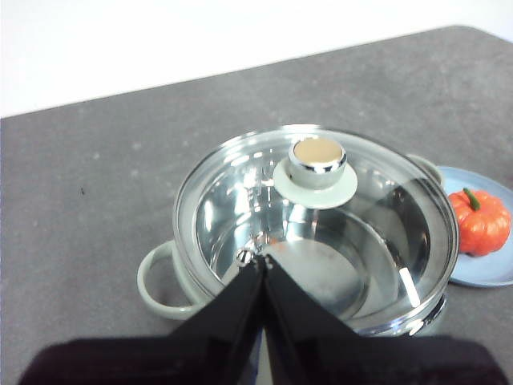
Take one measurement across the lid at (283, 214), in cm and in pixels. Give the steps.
Physical size ≈ 23.9 cm
Endpoints: (180, 189), (456, 256)
Size in the image = √((456 - 180)² + (256 - 189)²) = 284 px
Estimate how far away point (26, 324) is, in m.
0.38
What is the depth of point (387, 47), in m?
0.93
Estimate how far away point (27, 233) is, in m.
0.48
